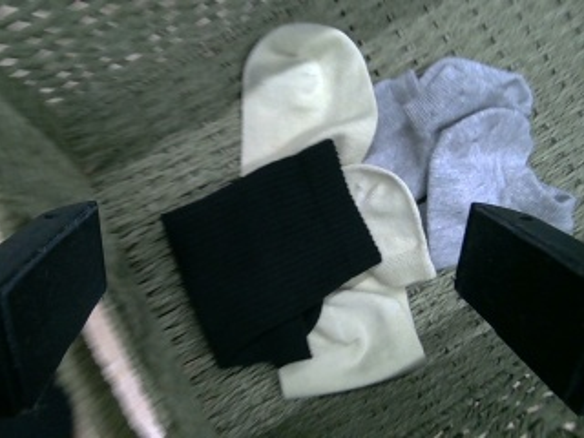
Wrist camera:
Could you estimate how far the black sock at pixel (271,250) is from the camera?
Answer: about 19.7 centimeters
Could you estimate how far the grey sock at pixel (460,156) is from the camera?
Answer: about 21.0 centimeters
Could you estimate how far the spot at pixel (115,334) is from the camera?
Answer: about 14.7 centimeters
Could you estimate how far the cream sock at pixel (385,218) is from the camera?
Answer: about 21.5 centimeters
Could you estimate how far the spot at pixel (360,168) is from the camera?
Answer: about 21.2 centimeters
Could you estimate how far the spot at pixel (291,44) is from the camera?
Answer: about 22.7 centimeters
